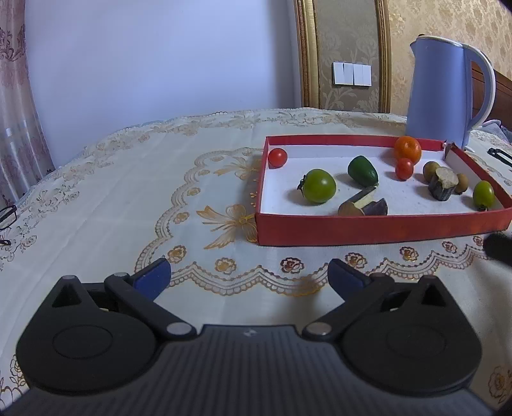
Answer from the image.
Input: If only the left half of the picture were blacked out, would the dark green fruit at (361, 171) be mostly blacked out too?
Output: no
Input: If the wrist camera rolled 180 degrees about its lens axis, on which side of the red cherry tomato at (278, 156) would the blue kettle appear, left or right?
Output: left
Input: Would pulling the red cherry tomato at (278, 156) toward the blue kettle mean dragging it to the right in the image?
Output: yes
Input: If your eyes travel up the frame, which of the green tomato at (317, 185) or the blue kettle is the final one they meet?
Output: the blue kettle
